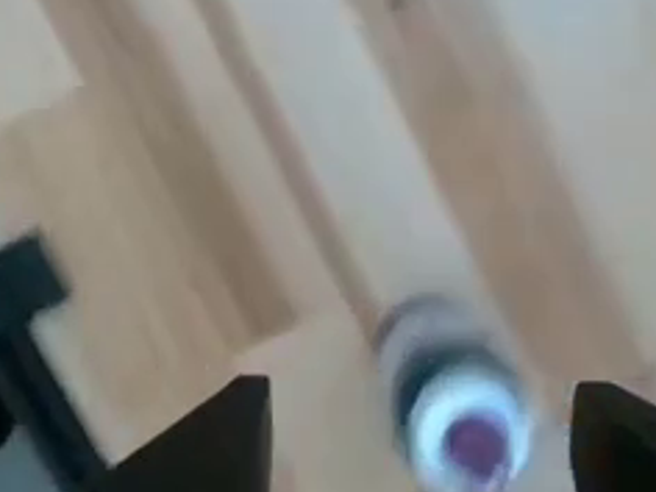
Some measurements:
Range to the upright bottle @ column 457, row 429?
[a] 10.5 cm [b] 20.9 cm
b

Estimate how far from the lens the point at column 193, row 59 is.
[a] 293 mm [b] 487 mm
a

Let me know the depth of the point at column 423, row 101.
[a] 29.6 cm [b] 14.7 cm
a

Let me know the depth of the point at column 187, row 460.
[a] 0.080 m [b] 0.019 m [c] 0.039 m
a

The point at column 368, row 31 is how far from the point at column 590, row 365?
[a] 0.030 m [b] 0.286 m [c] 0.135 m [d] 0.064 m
c

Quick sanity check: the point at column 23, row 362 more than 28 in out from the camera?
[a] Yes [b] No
b

